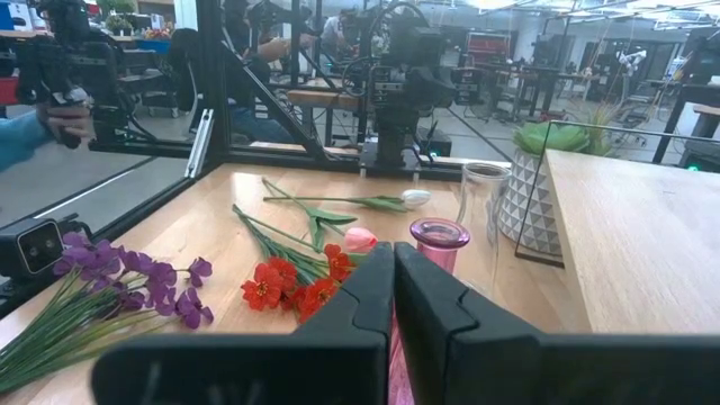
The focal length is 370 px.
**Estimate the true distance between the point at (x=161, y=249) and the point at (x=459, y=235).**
14.8 in

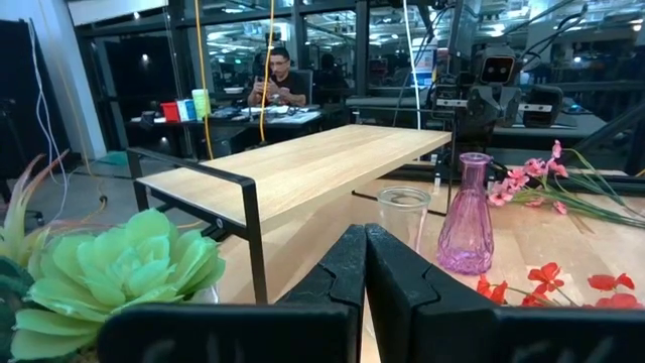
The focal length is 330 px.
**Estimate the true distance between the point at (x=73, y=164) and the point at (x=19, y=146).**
31.5 in

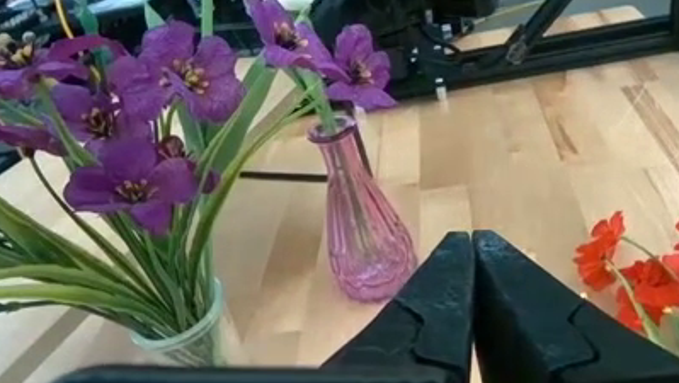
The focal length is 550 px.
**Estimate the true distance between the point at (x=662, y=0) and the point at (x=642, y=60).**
4.2 in

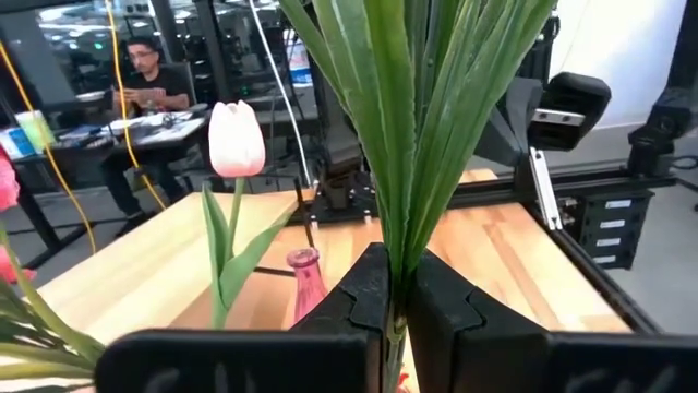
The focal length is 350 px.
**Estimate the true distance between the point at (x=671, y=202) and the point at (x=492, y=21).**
106.7 in

